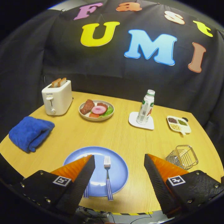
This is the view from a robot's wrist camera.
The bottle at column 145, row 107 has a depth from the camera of 18.1 inches.
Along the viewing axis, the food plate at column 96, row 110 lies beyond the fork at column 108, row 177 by 12.7 inches.
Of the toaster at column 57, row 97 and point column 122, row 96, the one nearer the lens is the toaster at column 57, row 97.
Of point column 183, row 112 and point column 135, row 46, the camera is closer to point column 135, row 46.
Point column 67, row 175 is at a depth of 3.2 inches.
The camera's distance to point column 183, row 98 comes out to 25.1 inches.
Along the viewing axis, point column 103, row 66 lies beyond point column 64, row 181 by 24.0 inches.
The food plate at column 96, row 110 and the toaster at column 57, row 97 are 8.9 inches apart.
